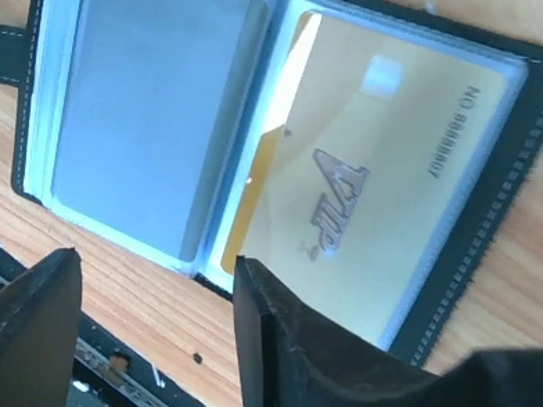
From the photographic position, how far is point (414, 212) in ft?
0.55

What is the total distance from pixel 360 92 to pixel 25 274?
0.317 feet

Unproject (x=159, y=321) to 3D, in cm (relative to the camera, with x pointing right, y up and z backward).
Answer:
(-4.3, -4.5, -22.3)

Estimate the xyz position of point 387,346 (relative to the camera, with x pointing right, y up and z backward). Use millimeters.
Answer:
(33, -42, -184)

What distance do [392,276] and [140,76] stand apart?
93mm

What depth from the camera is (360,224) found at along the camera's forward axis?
0.568ft

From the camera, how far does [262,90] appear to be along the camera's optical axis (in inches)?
6.63

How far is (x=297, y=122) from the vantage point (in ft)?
0.56

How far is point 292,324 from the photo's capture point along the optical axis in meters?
0.10

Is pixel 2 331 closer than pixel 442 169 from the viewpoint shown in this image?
Yes

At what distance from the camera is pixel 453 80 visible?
0.508ft

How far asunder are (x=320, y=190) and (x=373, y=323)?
42 millimetres

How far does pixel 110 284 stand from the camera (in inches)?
8.81

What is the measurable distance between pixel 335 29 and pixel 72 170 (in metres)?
0.10

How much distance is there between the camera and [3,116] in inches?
8.36

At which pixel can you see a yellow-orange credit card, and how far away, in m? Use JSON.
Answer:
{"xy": [373, 187], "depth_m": 0.169}

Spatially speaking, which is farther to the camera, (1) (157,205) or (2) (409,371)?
(1) (157,205)

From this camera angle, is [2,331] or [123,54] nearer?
[2,331]

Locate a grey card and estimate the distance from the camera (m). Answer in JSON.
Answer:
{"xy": [148, 112], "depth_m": 0.178}
